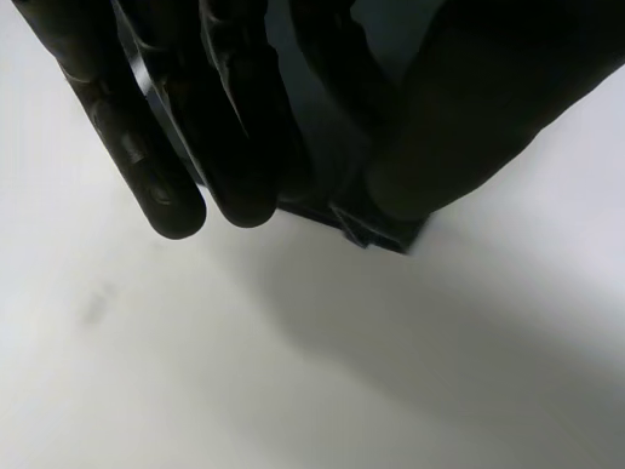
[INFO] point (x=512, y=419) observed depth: 17.9 centimeters
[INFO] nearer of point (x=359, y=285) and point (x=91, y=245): point (x=359, y=285)
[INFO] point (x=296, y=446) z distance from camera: 20.4 centimeters
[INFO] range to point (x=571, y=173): 19.8 centimeters
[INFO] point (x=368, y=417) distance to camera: 19.7 centimeters
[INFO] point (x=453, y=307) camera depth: 19.8 centimeters
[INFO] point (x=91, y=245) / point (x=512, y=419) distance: 24.3 centimeters
